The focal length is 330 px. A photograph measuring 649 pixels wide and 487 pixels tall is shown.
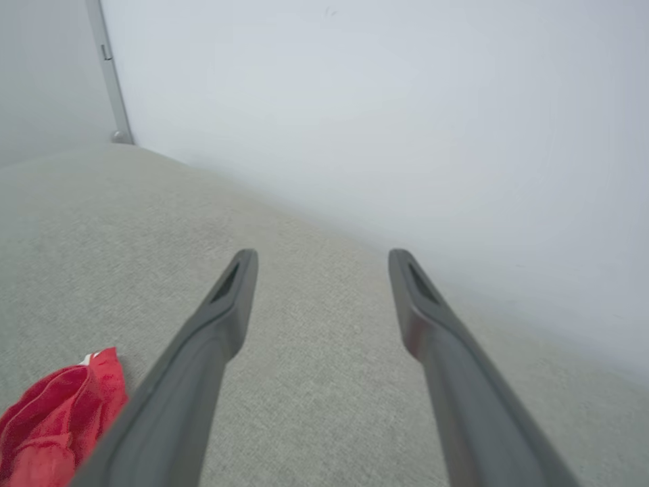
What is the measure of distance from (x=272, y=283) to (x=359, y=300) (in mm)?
96

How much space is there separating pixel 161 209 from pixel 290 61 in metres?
0.332

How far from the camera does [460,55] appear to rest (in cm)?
42.3

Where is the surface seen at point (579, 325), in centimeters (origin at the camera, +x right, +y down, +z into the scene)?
(37.9, 12.1, 49.2)

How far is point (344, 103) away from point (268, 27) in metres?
0.191

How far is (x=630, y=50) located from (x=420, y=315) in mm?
451

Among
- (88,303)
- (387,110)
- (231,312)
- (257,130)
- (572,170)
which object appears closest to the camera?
(231,312)

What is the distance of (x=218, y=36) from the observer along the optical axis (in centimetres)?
62.5

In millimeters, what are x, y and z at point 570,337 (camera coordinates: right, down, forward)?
(377, 145, 508)

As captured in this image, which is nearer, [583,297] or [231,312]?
[231,312]

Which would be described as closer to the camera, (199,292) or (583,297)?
(199,292)

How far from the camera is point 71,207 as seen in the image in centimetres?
43.0

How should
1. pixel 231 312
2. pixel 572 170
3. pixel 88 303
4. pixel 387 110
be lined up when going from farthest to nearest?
pixel 387 110, pixel 572 170, pixel 88 303, pixel 231 312

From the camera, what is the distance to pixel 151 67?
0.783 metres

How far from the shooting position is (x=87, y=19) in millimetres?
770

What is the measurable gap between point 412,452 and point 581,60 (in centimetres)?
43.8

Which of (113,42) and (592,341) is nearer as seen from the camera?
(592,341)

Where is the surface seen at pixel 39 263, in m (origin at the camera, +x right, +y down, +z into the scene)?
(-0.305, 0.021, 0.341)

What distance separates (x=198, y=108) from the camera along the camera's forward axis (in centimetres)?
75.3

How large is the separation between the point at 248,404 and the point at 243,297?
0.203m

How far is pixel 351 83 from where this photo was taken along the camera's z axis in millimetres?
519

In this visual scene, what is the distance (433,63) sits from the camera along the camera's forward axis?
445 millimetres

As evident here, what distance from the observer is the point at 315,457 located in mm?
232
